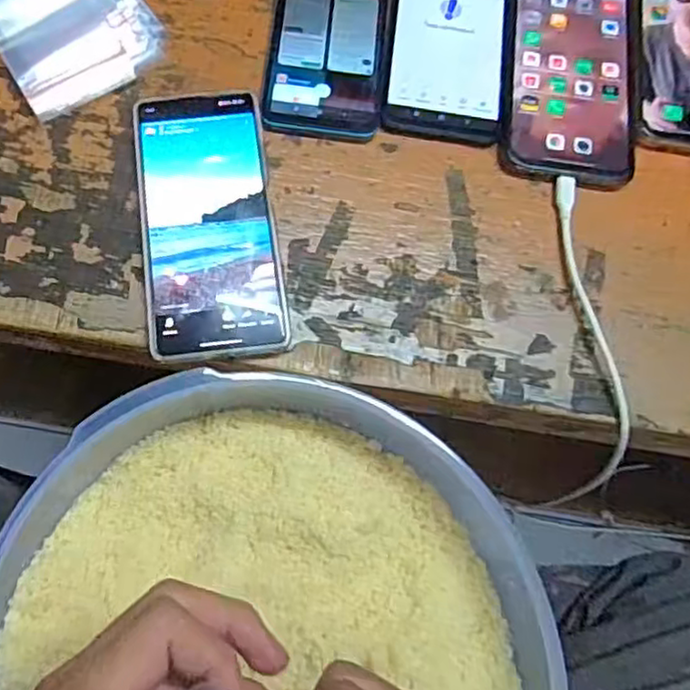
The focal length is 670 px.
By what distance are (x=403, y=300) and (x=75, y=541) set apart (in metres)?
0.24

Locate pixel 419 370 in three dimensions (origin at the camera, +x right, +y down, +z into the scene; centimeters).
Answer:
(4.0, 1.3, 39.4)

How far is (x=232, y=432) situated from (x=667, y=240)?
0.29 meters

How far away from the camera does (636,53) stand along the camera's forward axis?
457 mm

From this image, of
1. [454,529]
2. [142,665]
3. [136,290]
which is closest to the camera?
[142,665]

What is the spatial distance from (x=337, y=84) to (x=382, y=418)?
0.21 metres

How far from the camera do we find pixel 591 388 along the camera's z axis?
407 millimetres

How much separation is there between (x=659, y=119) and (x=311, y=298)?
25.2cm

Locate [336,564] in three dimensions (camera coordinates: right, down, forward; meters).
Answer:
(-0.008, 0.121, 0.393)

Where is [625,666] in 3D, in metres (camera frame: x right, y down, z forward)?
(0.190, 0.222, 0.540)

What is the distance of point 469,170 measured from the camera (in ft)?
1.40

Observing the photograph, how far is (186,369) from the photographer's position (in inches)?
14.36

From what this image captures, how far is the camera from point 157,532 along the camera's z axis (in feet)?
1.30

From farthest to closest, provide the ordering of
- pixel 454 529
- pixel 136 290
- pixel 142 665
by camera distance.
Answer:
pixel 454 529 → pixel 136 290 → pixel 142 665

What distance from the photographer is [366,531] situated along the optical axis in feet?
1.30

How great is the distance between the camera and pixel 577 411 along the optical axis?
404 millimetres

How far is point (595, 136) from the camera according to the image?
43.7cm

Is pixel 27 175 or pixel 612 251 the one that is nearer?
pixel 27 175

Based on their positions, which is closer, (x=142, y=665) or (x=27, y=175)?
(x=142, y=665)

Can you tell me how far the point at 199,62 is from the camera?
0.41 metres

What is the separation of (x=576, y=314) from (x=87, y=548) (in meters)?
0.31

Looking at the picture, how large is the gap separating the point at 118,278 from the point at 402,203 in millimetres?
180
